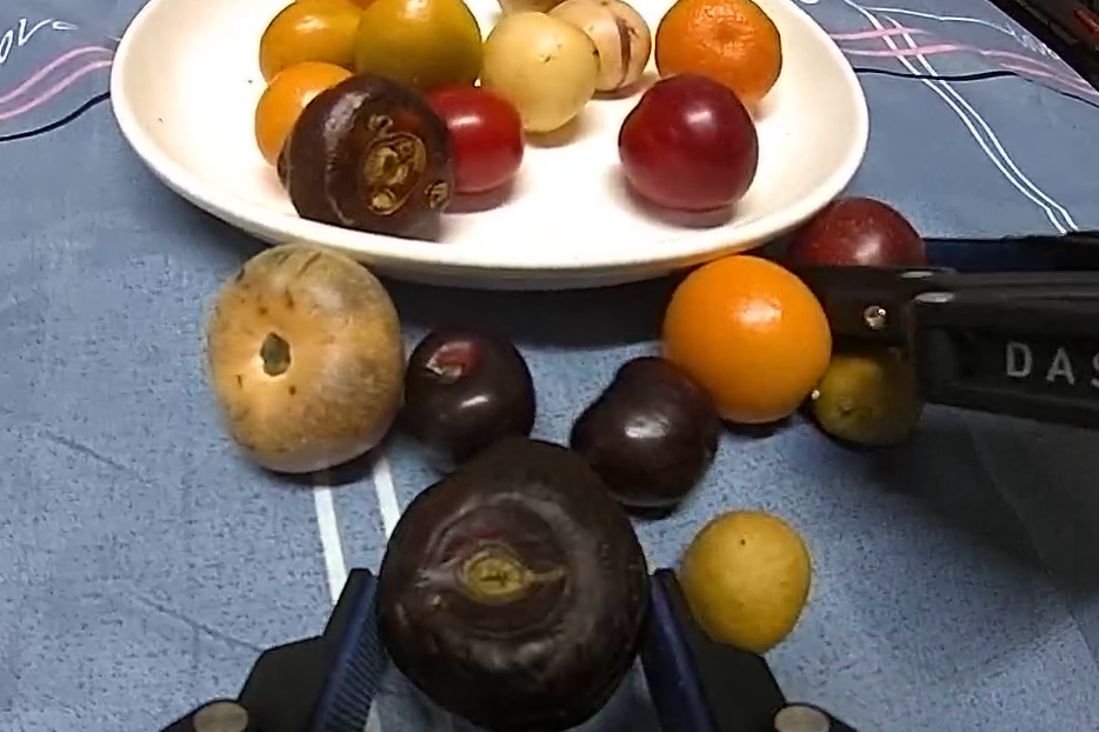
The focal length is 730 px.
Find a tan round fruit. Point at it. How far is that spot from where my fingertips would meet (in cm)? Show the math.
Where the fingertips would meet: pixel (507, 590), depth ≈ 13.1 cm
Tan round fruit: pixel (302, 331), depth ≈ 13.4 cm
Ahead = object depth − fingertip depth = 13.4 − 13.1 = 0.3 cm
Right of the fingertips ≈ -3.9 cm
Down from the fingertips ≈ -4.8 cm
Total distance = √(ahead² + right² + down²) = √(0.3² + (-3.9)² + (-4.8)²) = 6.2 cm
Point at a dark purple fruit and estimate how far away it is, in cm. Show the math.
Location: (511, 580)
Edge pixels: (429, 489), (604, 704)
Apparent size = √((604 − 429)² + (704 − 489)²) = 277 px
Actual size ≈ 4.5 cm
Depth = focal length × actual size / apparent size = 730 × 4.5 / 277 = 11.9 cm
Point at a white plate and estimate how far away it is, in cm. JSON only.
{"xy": [185, 86], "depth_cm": 21.3}
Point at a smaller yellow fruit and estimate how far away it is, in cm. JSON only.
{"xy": [746, 565], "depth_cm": 12.6}
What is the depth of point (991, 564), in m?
0.15
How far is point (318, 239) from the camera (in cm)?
14.7
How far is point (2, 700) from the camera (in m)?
0.11
